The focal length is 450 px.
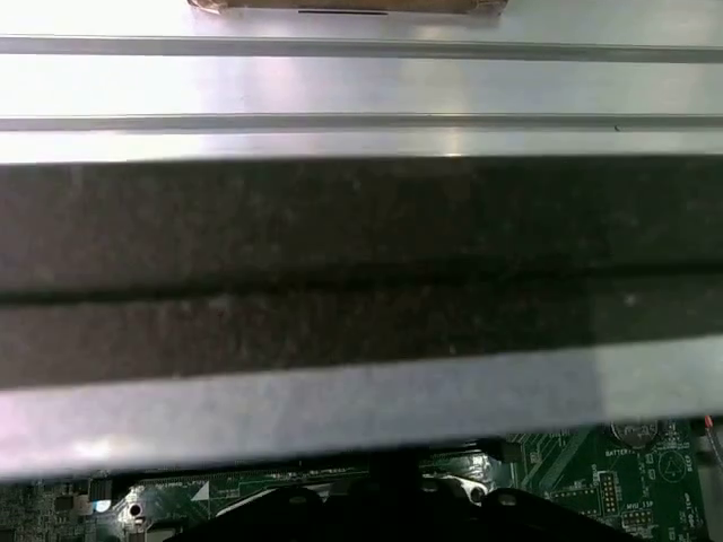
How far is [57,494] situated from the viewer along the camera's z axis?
0.513 ft

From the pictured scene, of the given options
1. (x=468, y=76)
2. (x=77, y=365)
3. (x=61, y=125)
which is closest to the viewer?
(x=77, y=365)

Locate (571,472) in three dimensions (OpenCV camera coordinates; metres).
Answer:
(0.085, 0.078, 0.178)

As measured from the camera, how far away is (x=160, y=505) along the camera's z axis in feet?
0.523

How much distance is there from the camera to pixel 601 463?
0.180 m

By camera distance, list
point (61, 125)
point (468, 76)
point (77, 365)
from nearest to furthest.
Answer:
point (77, 365), point (61, 125), point (468, 76)

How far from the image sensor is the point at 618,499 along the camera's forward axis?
179mm

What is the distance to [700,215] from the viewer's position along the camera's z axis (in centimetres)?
3.0

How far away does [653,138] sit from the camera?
8.85 inches

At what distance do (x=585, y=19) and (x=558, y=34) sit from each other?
18 millimetres

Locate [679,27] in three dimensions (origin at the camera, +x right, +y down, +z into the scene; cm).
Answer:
(16.8, -13.2, 23.4)

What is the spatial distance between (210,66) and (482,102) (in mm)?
130

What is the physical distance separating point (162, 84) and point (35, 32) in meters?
0.061

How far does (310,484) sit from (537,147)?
18.3cm

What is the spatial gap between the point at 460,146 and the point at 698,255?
194mm

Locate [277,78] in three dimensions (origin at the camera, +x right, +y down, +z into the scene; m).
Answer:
(-0.039, -0.093, 0.208)

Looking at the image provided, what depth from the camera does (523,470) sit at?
0.578 ft

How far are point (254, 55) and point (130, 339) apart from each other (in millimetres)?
213

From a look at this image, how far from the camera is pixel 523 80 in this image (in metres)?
0.220

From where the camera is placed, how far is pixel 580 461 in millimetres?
179

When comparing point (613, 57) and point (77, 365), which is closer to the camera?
point (77, 365)

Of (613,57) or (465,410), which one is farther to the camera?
(613,57)
